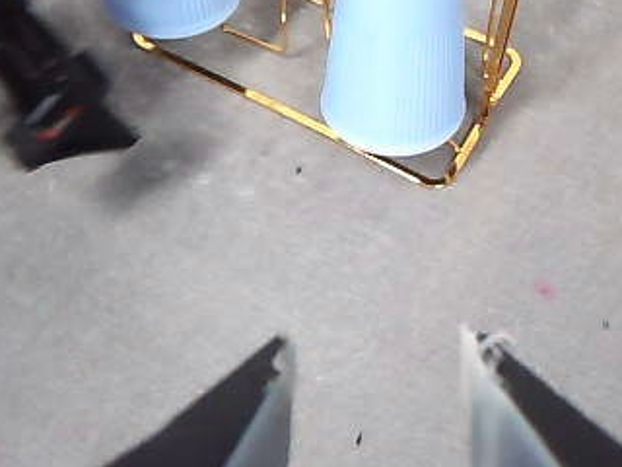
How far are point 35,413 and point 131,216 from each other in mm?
116

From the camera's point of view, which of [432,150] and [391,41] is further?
[432,150]

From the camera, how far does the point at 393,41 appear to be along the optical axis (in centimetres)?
41.9

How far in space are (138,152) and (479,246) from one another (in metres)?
0.205

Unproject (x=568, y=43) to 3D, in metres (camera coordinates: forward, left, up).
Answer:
(0.571, -0.173, 0.128)

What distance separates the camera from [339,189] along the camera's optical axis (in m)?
0.510

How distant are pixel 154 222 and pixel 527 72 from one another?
0.255 metres

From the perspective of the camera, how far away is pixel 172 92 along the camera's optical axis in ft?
1.788

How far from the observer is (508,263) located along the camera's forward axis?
485 millimetres

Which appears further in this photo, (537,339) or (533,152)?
(533,152)

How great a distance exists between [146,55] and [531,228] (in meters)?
0.263

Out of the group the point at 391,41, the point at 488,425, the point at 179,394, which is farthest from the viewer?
the point at 179,394

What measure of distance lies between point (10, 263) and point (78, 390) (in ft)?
0.274

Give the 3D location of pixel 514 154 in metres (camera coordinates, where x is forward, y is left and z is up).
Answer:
(0.524, -0.124, 0.048)

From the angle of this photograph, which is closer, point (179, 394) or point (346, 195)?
point (179, 394)

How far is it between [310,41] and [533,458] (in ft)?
1.627

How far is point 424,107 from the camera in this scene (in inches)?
17.65

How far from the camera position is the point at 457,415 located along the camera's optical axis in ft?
1.447

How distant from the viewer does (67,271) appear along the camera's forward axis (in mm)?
481

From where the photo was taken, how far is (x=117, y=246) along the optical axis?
0.490 meters

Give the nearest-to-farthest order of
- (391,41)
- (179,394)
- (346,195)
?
1. (391,41)
2. (179,394)
3. (346,195)

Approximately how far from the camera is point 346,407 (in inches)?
17.45

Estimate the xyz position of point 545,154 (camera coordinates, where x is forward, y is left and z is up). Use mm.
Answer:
(524, -143, 48)
